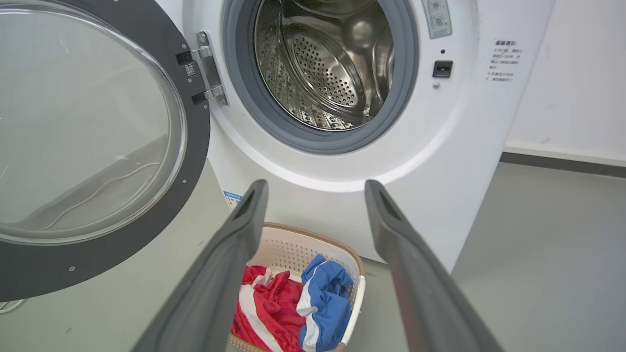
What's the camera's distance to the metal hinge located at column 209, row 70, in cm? Close to 47.2 centimetres.
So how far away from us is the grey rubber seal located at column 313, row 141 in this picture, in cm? 49.3 centimetres or so.
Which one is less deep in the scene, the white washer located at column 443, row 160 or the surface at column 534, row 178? Should be the white washer located at column 443, row 160.
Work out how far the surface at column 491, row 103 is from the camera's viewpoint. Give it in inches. Its depth is about 12.3 inches.
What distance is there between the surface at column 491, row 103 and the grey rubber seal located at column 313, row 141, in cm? They're about 29.2 centimetres apart.
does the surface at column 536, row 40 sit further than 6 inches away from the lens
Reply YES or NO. YES
